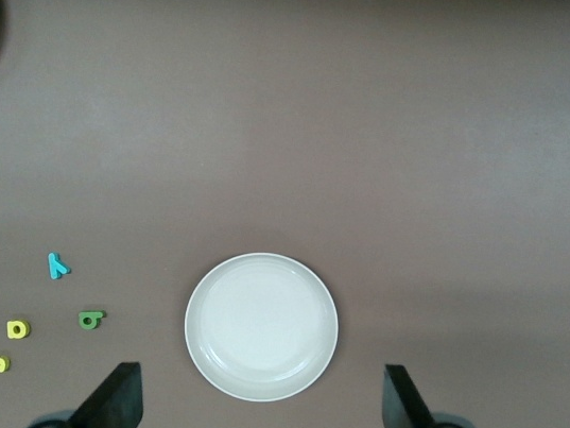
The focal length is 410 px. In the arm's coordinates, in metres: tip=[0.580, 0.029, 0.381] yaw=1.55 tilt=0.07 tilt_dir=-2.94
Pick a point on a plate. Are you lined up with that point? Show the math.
Plate: at (261, 319)
Spot straight below the gripper: (286, 256)
Error right in the picture ≈ -0.035 m
Error up in the picture ≈ -0.085 m
Picture right, in the arm's axes = (cos(yaw), sin(yaw)) = (cos(1.55), sin(1.55)) = (0.021, 1.000)
Picture up, in the arm's axes = (-sin(yaw), cos(yaw)) = (-1.000, 0.021)
Move = error right × picture right + error up × picture up = -0.035 × (0.021, 1.000) + (-0.085) × (-1.000, 0.021) = (0.084, -0.037) m
New position = tip + move = (0.580, 0.029) + (0.084, -0.037) = (0.664, -0.008) m
Distance to move = √(0.084² + (-0.037)²) = 0.092 m
Lined up (within 0.02 m)? 0.092 ≥ 0.02, so no
